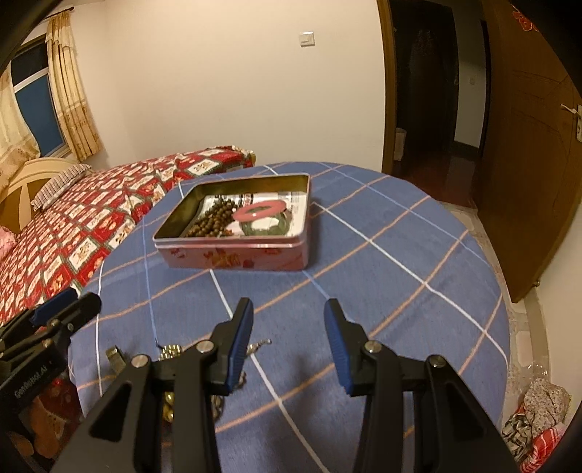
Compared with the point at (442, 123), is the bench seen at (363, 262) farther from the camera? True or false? false
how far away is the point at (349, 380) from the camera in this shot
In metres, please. about 0.068 m
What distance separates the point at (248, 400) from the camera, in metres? about 0.150 m
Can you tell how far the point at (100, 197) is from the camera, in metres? about 0.616 m
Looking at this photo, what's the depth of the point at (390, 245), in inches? about 9.9 in
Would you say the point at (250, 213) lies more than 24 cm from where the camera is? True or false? true
